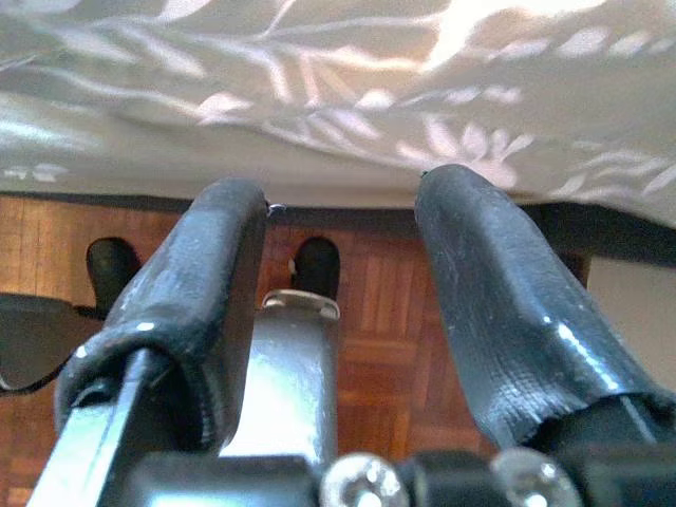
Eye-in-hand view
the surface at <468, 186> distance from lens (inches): 3.2
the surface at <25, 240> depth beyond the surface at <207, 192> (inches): 22.9
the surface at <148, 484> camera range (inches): 1.9
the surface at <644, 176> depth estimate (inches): 8.9
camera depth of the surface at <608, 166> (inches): 8.8
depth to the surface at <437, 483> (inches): 1.9
